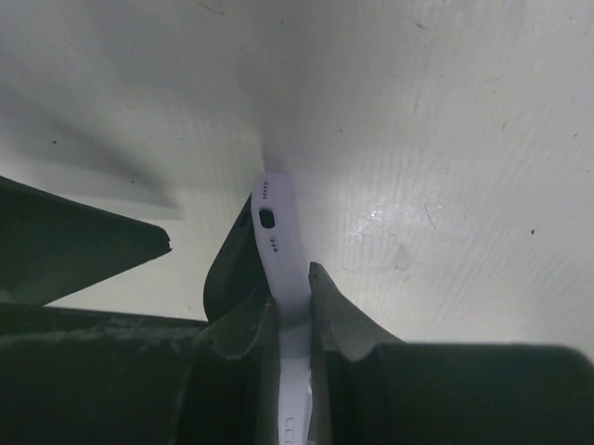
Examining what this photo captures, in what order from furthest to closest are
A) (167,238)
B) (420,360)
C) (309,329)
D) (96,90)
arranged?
(167,238)
(96,90)
(309,329)
(420,360)

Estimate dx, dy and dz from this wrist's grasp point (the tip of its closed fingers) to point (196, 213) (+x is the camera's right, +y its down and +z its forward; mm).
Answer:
(-47, -24, 22)

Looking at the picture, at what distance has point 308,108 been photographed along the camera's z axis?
0.421 ft

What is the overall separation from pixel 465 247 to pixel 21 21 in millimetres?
192

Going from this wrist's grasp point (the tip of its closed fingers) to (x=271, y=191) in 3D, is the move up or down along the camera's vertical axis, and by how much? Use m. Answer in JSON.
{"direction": "up", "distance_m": 0.031}

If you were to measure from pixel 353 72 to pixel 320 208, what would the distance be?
60 millimetres

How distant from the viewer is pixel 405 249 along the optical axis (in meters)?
0.17

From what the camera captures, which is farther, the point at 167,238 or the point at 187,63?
the point at 167,238

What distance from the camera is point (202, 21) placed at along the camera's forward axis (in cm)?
11.2

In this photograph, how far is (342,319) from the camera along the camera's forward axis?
0.288 ft

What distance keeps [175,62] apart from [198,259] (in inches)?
4.11

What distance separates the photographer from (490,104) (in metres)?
0.12

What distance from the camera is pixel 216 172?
153 millimetres

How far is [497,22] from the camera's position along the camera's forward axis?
0.339 ft

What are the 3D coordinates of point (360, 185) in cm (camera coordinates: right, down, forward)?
(2.6, -1.7, 14.9)

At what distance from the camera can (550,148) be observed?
0.13 m

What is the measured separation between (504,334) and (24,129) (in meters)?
0.27

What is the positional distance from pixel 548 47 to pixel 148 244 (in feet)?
0.54

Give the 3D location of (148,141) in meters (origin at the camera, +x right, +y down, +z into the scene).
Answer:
(-0.060, -0.035, 0.146)

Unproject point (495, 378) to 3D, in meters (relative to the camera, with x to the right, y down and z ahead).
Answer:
(0.017, 0.013, 0.031)

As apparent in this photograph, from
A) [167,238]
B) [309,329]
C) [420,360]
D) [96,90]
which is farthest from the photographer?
[167,238]

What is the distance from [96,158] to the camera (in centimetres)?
15.5

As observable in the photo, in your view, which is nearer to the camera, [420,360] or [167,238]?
[420,360]

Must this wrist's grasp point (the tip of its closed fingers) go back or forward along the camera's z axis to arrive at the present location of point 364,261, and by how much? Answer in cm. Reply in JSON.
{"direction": "forward", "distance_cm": 3.3}

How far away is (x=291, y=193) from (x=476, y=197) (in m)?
0.07

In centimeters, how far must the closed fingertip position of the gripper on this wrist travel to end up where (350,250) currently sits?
3.9

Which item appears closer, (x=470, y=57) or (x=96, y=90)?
(x=470, y=57)
